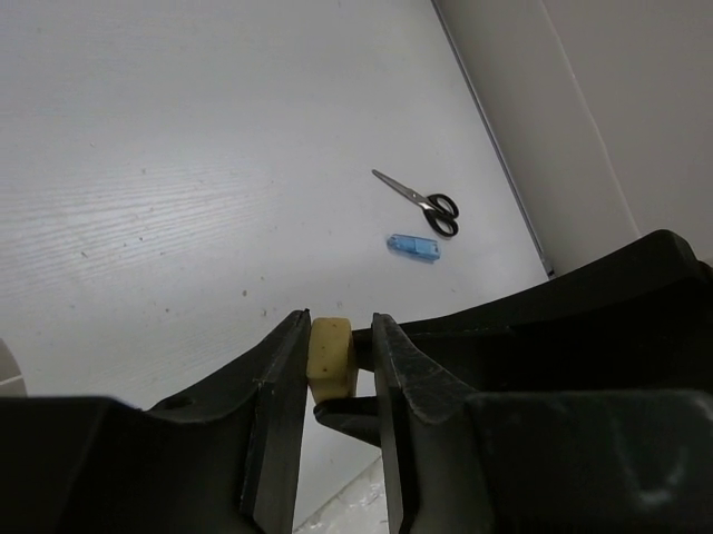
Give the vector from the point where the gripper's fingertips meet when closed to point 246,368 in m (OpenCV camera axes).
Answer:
(-0.018, 0.004, -0.056)

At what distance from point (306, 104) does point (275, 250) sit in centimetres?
19.7

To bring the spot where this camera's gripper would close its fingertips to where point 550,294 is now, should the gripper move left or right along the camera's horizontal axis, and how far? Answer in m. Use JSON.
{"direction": "right", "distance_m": 0.070}

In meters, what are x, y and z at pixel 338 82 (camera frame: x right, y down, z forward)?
(-0.028, -0.245, 0.559)

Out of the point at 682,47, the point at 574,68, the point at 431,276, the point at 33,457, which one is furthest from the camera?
the point at 574,68

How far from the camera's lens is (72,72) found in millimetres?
352

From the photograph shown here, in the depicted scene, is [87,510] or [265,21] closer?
[87,510]

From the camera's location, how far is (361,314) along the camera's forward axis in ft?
1.576

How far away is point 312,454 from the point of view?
1.307 ft

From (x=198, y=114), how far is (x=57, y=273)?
197 millimetres

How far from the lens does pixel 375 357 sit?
13.2cm

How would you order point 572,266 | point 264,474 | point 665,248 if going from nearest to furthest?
point 264,474 < point 665,248 < point 572,266

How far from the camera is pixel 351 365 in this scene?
0.486ft

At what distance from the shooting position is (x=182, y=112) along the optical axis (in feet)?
1.330

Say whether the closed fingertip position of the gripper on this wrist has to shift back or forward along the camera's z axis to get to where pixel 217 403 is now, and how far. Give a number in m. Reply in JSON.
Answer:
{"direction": "back", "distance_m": 0.076}

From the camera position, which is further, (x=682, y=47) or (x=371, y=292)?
(x=682, y=47)

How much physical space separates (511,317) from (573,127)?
0.734m

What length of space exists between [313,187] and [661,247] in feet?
1.280

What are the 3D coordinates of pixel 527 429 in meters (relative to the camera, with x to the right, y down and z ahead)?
(0.012, 0.012, 0.032)

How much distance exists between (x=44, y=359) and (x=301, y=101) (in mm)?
367

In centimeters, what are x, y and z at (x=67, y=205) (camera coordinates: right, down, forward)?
(-21.9, -5.1, 32.4)

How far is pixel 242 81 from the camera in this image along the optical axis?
46.1cm

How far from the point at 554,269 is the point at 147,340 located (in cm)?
74.4

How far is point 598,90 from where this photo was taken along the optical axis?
0.707m

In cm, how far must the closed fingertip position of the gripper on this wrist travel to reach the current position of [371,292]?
35.0

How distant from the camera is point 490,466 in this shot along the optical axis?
1.24 inches

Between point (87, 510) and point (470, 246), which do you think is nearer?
point (87, 510)
